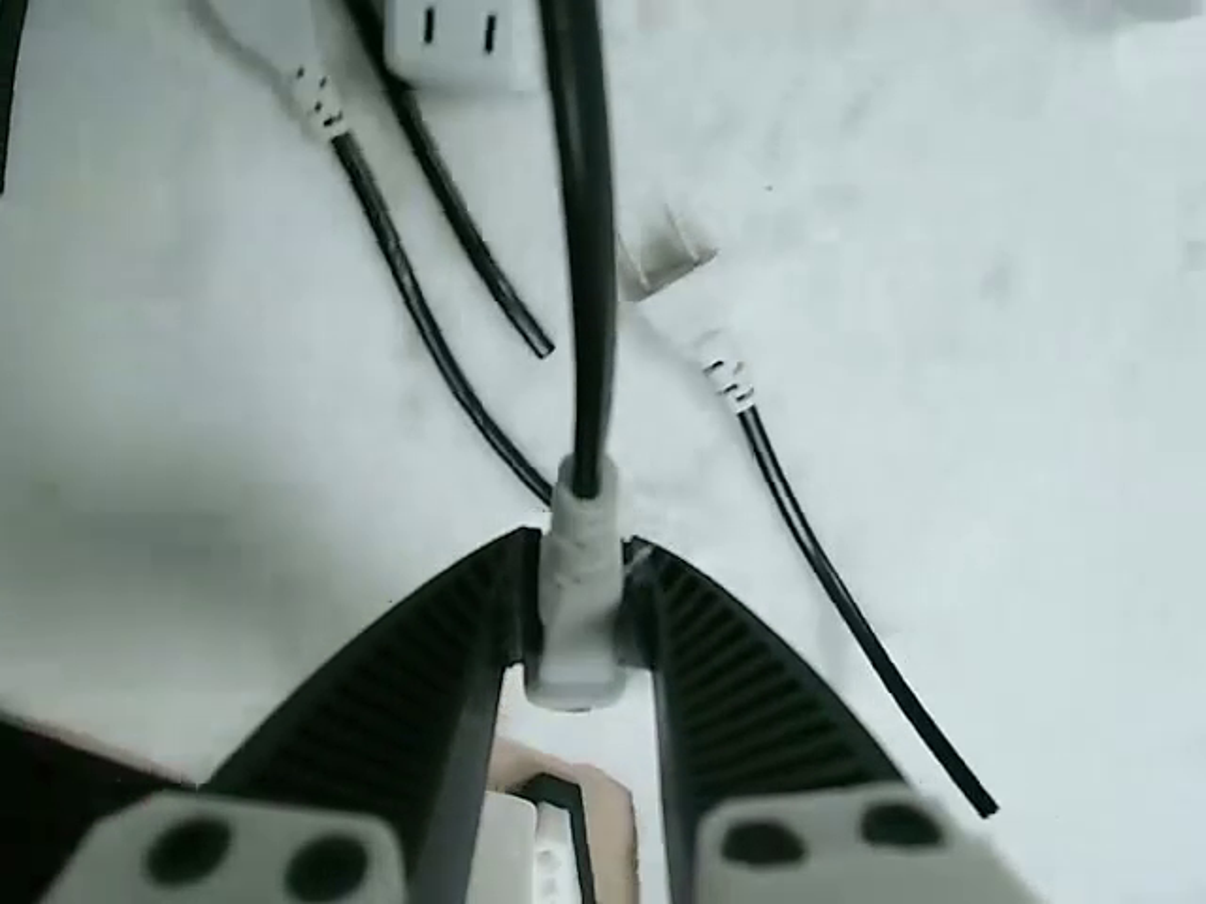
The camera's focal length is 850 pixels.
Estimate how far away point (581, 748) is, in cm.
25.5
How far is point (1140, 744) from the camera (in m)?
0.255
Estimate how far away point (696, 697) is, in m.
0.098
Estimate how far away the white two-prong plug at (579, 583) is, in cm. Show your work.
Actual size ≈ 1.2 cm
Endpoints: (540, 580), (622, 587)
Size in pixels = √((622 − 540)² + (587 − 580)²) = 82 px
Distance from the camera = focal length × actual size / size in pixels = 850 × 1.2 / 82 = 12.4 cm
